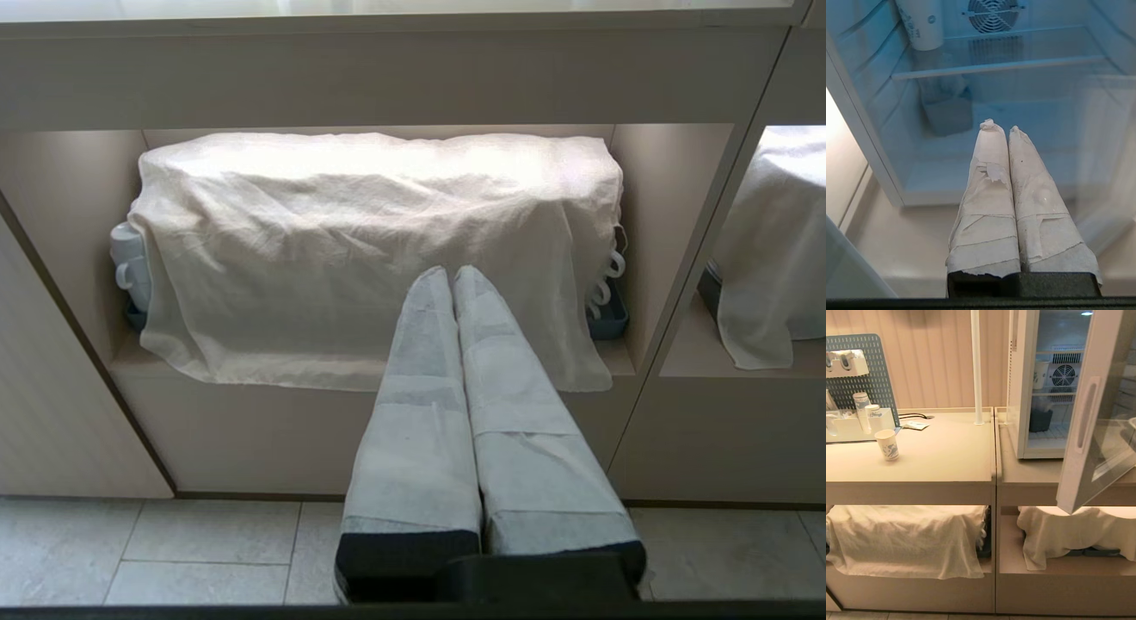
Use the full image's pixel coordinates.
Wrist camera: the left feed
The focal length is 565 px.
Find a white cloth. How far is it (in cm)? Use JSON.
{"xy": [367, 250], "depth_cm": 81.8}
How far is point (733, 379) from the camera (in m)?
0.829
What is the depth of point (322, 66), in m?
0.530
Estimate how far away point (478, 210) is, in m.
0.803
